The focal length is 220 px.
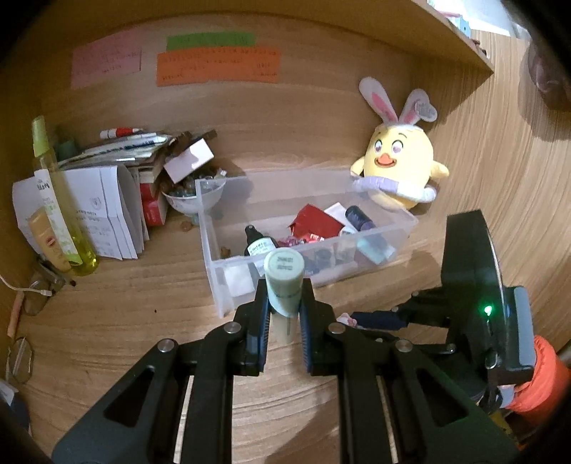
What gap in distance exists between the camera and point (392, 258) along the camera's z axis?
285 mm

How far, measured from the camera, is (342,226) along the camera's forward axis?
0.319 m

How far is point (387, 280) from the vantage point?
26.1cm

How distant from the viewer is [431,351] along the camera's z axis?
10.6cm

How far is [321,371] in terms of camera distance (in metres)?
0.066

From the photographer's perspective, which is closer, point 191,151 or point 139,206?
point 139,206

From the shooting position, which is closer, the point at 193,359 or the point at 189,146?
the point at 193,359

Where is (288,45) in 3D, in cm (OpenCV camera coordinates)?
(0.5, -31.8, 27.6)

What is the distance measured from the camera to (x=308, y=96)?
0.348m

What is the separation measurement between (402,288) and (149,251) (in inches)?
13.54

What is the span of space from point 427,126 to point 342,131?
0.197m

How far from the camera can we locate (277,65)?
0.973 ft

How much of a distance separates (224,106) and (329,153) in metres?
0.233

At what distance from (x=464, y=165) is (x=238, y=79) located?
17.34 inches

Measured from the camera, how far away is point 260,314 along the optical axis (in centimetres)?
8.8

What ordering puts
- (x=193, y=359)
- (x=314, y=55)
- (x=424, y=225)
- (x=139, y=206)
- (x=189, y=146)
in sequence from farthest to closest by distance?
(x=424, y=225) → (x=314, y=55) → (x=189, y=146) → (x=139, y=206) → (x=193, y=359)

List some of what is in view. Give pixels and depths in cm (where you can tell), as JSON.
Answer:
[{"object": "yellow spray bottle", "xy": [57, 203]}, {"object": "pale green tube", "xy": [284, 282], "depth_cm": 8.9}, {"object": "glass bowl", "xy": [193, 200]}, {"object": "yellow bunny-eared plush", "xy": [396, 171], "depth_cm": 34.5}, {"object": "clear plastic bin", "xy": [214, 278]}]

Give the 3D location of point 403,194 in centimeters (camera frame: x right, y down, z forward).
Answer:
(20.0, -6.1, 32.8)
